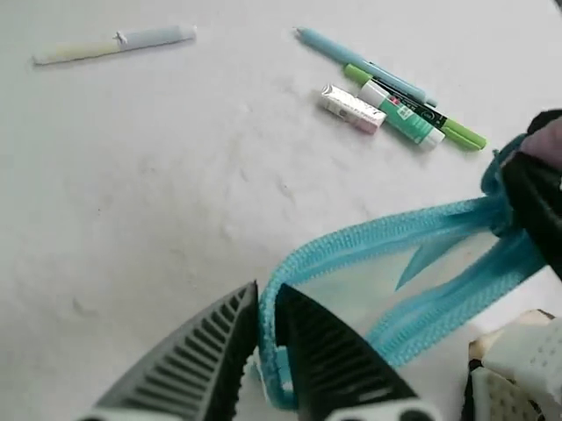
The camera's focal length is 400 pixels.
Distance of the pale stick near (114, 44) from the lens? around 13.4 in
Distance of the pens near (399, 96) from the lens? around 13.1 in
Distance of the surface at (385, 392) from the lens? around 3.4 in
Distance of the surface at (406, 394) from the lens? around 3.4 in
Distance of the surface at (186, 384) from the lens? around 3.4 in
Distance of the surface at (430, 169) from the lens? around 13.0 in
